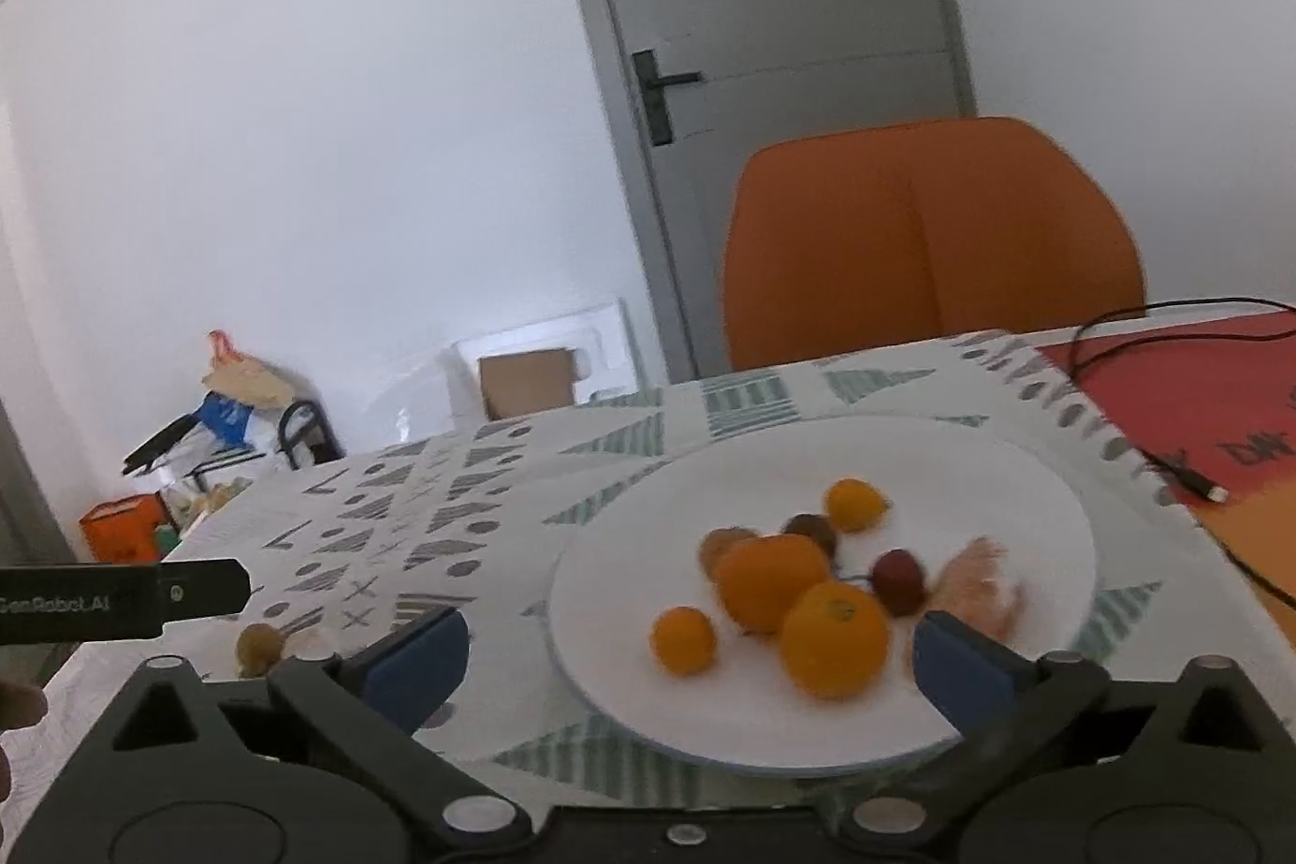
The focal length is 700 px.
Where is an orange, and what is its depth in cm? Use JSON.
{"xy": [835, 637], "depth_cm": 21.0}
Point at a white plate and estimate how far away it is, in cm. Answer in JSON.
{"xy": [954, 484], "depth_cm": 28.6}
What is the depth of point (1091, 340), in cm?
45.7
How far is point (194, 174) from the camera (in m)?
1.537
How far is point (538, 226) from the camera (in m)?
1.621
